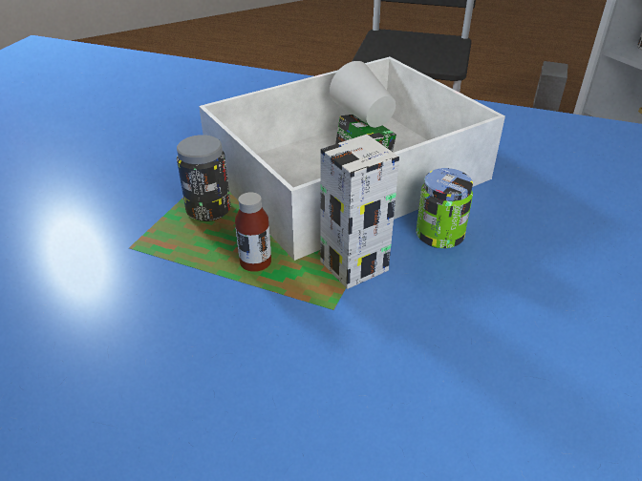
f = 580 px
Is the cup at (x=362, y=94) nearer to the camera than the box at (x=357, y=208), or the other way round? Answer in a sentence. Of the box at (x=357, y=208) and the cup at (x=362, y=94), the lower depth value goes to the box.
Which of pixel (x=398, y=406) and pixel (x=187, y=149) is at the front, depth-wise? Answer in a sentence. In the depth comparison of pixel (x=398, y=406) and pixel (x=187, y=149), the closer one is pixel (x=398, y=406).
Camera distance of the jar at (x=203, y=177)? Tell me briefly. The depth of the jar at (x=203, y=177) is 85.8 centimeters.
